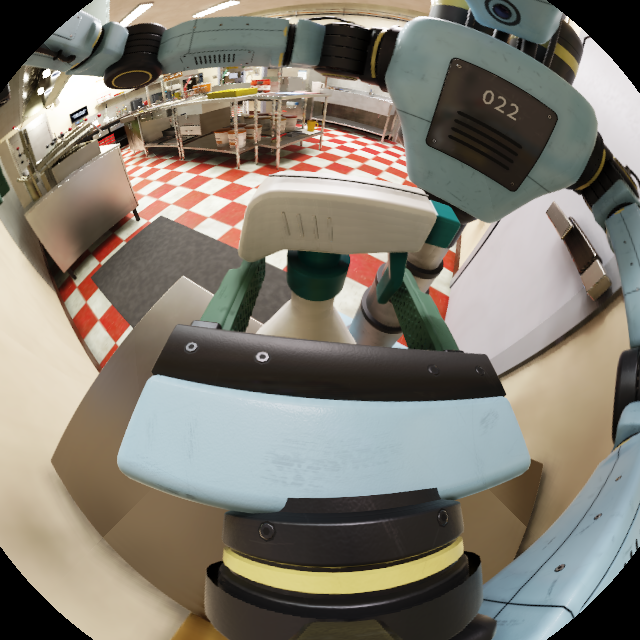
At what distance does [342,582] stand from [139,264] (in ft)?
6.574

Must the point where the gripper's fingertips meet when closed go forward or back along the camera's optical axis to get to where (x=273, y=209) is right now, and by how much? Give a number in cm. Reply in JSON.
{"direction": "back", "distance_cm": 6.6}

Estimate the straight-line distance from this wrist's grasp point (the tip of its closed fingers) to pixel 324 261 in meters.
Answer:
0.042

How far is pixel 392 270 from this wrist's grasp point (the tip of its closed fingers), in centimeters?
4.7

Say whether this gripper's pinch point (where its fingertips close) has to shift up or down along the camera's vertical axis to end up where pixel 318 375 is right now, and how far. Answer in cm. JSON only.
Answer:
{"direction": "down", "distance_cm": 4.7}

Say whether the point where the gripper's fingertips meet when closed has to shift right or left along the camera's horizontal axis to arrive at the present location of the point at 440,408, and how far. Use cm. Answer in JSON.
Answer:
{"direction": "right", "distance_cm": 2.5}

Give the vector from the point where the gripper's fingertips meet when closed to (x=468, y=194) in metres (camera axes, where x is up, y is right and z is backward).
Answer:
(0.146, 0.204, -0.107)

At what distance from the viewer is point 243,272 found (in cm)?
11.2

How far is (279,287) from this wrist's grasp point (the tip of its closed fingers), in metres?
1.294

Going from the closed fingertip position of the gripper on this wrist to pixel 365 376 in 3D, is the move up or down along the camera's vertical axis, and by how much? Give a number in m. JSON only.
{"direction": "down", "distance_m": 0.048}

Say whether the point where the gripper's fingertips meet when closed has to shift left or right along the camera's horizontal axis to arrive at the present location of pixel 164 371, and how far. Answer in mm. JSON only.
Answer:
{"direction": "left", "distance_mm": 47}

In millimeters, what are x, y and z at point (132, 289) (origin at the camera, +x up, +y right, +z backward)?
(213, -1311, -1280)

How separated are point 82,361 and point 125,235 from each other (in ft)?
4.635

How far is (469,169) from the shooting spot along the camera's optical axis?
0.223 metres

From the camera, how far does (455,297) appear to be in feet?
4.578

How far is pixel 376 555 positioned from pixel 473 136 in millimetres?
349

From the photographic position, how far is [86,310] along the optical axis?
45.16 inches

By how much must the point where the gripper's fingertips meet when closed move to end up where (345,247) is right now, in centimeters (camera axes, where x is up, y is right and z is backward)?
(-0.2, 0.4, 5.2)

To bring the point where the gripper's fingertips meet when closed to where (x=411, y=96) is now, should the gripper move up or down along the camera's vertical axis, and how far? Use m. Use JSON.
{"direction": "up", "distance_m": 0.241}

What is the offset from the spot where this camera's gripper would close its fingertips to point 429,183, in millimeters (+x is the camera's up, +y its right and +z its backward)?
(168, 154, -132)
